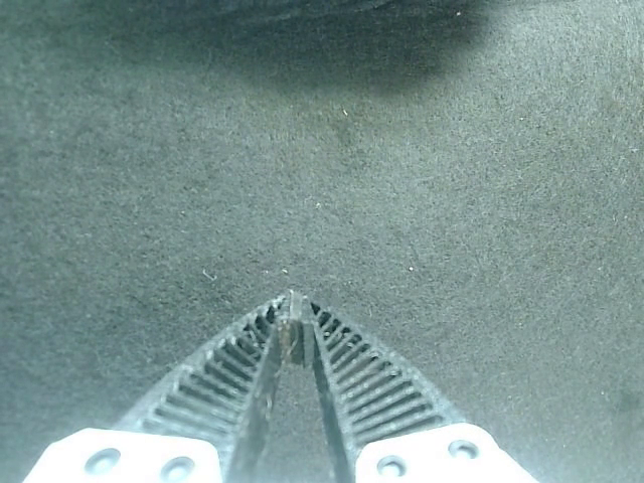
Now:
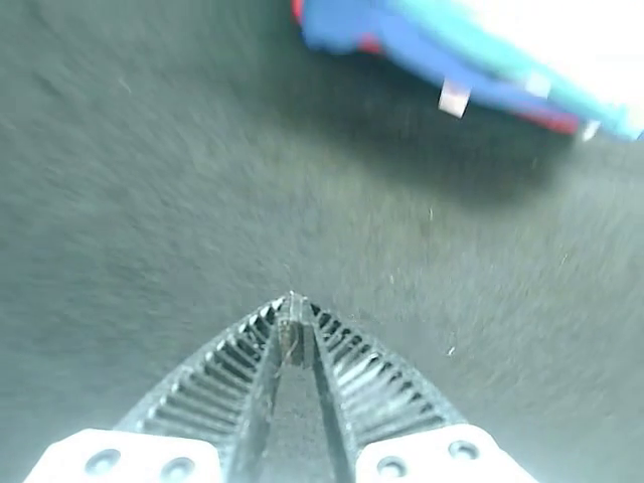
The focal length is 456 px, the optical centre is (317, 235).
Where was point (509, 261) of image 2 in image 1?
[466, 135]
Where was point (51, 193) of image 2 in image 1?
out of view
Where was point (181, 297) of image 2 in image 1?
[69, 300]
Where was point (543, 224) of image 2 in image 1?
[498, 79]
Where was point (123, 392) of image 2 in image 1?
[32, 431]
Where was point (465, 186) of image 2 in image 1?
[390, 62]
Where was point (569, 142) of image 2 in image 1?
out of view
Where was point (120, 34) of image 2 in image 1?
out of view
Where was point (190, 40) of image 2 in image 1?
out of view
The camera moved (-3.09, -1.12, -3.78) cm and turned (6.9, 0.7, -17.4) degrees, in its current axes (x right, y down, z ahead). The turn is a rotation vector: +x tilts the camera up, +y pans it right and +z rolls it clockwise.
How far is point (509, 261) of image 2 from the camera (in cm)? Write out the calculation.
Same point in image 1: (466, 135)
Lens distortion: small
Without the rotation = (466, 135) rotated by (-6.9, -0.7, 17.4) degrees = (473, 238)
Parallax in x = 473 - 509 = -36 px
Pixels from centre = 473 - 317 = 156 px
Depth = (focal length * move right - pixels from centre * move ahead) / parallax = (456 * (-3.09) - 156 * (-3.78)) / (-36) = (-1409.04 - (-589.68)) / (-36) = -819.36 / (-36) = 22.8 cm
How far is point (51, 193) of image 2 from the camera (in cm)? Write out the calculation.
Same point in image 1: out of view, so can't triangulate
Depth by eye ≈ 17.2 cm
